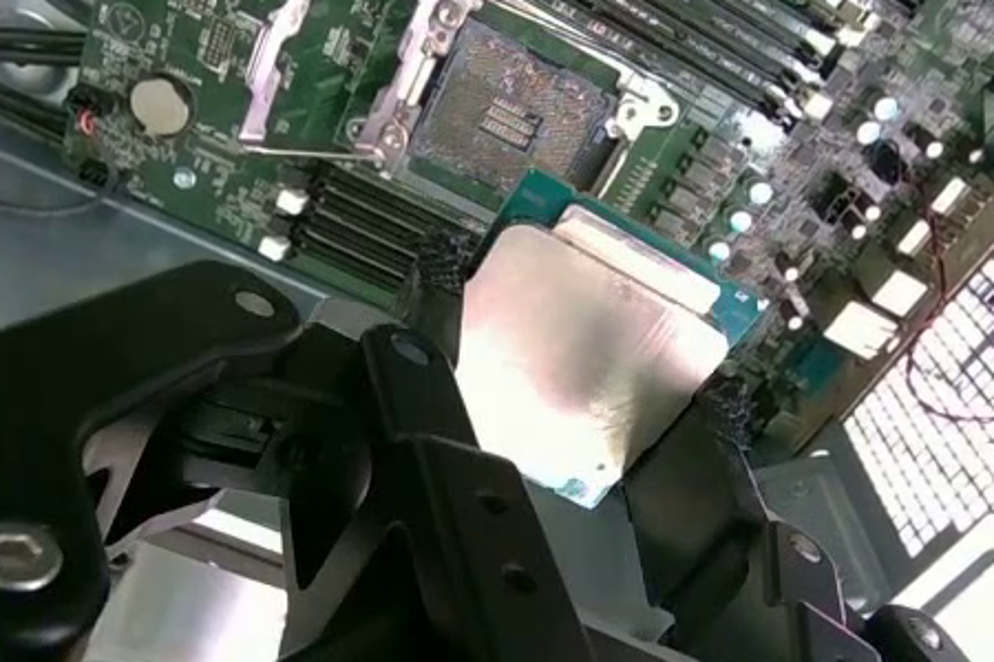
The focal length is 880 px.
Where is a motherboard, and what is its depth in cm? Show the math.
Position in the image: (328, 78)
Endpoints: (69, 136), (979, 136)
Size in the image = 979 - 69 = 910 px
Real size ≈ 32.6 cm
Distance from the camera = focal length · real size / size in the image = 880 · 32.6 / 910 = 31.5 cm
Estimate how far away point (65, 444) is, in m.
0.074
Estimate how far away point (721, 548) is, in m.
0.123
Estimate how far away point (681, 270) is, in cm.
14.2
